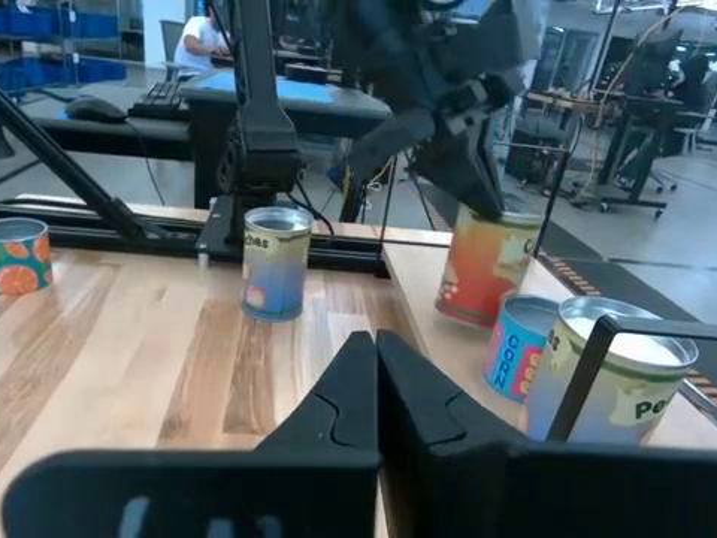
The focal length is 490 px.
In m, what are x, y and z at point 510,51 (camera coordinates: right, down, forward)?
(0.099, -0.144, 0.329)

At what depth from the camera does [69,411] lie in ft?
1.107

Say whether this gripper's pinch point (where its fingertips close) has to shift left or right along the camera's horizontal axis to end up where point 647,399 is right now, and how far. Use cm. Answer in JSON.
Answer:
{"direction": "right", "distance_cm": 14.1}

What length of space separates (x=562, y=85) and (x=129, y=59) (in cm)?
361.9

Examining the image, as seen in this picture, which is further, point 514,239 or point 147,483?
point 514,239

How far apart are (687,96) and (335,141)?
400.0 centimetres

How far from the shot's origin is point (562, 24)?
12.761 feet

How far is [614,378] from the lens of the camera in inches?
9.84

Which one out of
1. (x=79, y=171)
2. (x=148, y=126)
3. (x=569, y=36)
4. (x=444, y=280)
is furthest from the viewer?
(x=569, y=36)

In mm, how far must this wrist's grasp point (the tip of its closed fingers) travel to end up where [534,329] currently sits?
268

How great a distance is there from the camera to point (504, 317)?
36.3cm

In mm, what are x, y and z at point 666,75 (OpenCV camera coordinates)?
(2332, -1471, 3864)

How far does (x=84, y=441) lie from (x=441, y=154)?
12.83 inches

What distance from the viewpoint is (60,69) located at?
3.829 meters

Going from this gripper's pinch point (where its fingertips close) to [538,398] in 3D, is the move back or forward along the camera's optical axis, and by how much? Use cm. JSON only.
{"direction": "forward", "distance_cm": 18.4}

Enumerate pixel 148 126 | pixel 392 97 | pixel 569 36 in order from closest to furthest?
1. pixel 392 97
2. pixel 148 126
3. pixel 569 36

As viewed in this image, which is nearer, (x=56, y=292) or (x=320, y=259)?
(x=56, y=292)

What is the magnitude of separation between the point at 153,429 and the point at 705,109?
461.7 centimetres

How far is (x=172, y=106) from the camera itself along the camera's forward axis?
1009 millimetres

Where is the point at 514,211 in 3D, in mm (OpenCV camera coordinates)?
(126, -47, 406)

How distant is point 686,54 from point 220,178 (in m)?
4.451

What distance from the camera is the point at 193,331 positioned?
455 millimetres

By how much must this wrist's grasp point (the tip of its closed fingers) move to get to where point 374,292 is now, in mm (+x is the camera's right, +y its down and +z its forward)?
(16, 9, 479)

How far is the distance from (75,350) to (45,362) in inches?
1.00

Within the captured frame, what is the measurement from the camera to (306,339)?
18.61 inches

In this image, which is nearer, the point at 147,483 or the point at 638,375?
the point at 147,483

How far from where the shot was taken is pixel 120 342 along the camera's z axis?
1.377 feet
